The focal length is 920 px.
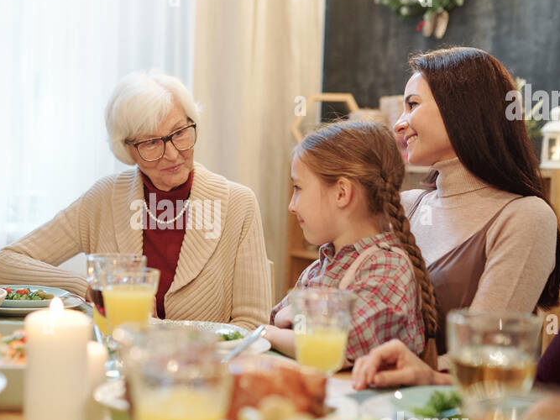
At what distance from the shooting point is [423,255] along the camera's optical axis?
2855 mm

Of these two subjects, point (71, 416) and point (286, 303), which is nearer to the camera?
point (71, 416)

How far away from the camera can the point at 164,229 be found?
310 centimetres

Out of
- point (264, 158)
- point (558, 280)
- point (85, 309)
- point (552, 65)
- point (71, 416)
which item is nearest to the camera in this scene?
point (71, 416)

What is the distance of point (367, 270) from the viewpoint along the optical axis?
229cm

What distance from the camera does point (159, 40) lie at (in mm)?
5103

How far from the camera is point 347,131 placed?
2529mm

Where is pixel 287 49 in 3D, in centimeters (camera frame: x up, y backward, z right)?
(94, -546, 4)

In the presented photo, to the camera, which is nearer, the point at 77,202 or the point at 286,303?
the point at 286,303

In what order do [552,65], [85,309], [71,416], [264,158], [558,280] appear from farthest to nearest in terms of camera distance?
[264,158] > [552,65] > [558,280] > [85,309] > [71,416]

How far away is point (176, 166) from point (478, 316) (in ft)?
5.97

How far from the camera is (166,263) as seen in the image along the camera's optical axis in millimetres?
3065

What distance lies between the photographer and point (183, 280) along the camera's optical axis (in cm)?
294

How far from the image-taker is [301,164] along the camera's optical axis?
2.52 m

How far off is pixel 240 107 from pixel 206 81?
0.24 meters

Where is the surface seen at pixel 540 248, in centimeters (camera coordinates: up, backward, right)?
(-11, -258, 70)

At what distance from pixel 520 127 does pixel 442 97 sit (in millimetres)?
237

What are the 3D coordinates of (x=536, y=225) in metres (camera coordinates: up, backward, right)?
(-0.04, -2.59, 0.69)

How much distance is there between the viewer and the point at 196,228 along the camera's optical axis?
303cm

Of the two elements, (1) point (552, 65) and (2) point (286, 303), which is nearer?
(2) point (286, 303)

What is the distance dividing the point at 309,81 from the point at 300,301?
161 inches

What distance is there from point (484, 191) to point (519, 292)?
341 mm

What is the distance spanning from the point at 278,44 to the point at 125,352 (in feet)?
15.0
